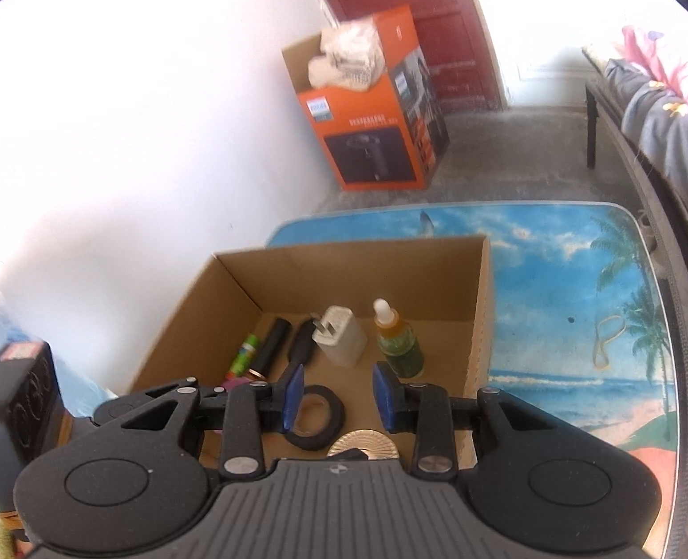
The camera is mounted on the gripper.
Tell me the distance from the viewpoint to the surface at <265, 114>. Answer: 116.6 cm
What is the depth value of the surface at <423, 125>? Answer: 121.2 cm
What's farther from the viewpoint: the surface at <102, 342> or the surface at <393, 130>? Answer: the surface at <393, 130>
distance camera the surface at <258, 184> Answer: 117.4 cm
Does the surface at <359, 268> fall at a range of less than 70 cm from the camera? Answer: yes
Looking at this photo, what's the depth of the surface at <257, 356>? Answer: 36.4 cm
